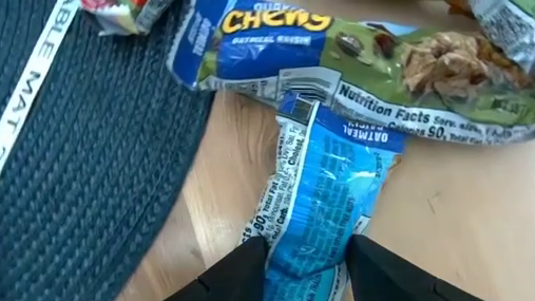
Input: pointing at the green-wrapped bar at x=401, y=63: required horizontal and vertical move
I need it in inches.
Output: 1 to the right / 2 up
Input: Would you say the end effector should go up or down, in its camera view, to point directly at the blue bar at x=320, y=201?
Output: up
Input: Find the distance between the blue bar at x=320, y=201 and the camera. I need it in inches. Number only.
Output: 4
